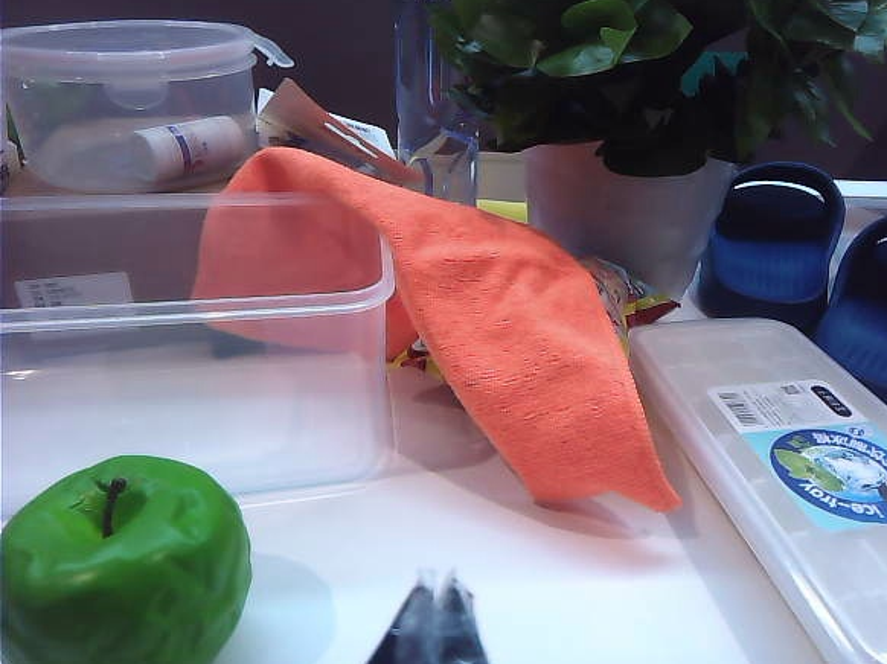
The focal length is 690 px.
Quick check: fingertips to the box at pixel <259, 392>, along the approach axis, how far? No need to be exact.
roughly 182 millimeters
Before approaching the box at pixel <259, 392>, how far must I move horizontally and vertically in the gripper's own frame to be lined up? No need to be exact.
left 99 millimeters and down 102 millimeters
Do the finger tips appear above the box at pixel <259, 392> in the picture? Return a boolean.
false
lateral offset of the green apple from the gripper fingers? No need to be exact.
left 104 millimeters
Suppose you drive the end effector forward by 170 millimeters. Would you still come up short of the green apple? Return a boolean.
false
